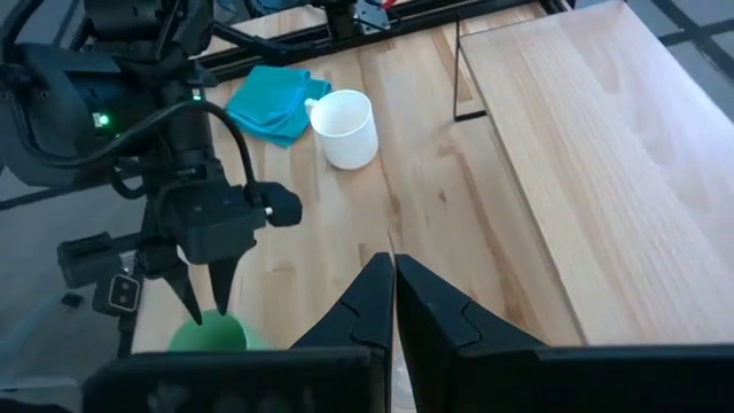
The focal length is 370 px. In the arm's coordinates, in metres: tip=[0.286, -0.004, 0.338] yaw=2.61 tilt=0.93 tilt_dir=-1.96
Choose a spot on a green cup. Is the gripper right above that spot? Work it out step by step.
Green cup: at (223, 334)
Going straight down, the gripper lands at: (430, 372)
Error right in the image: about -0.208 m
Error up in the image: about 0.047 m
Image right, in the arm's axes = (cos(yaw), sin(yaw)) = (cos(2.61), sin(2.61)) = (-0.862, 0.507)
Image up, in the arm's axes = (-sin(yaw), cos(yaw)) = (-0.507, -0.862)
Move = error right * image right + error up * image up = -0.208 * (-0.862, 0.507) + 0.047 * (-0.507, -0.862) = (0.155, -0.146) m
Goal = tip + move = (0.286, -0.004) + (0.155, -0.146) = (0.441, -0.150) m
Distance to move = sqrt(0.155^2 + (-0.146)^2) = 0.213 m
Lined up (within 0.02 m)? 0.213 >= 0.02, so no
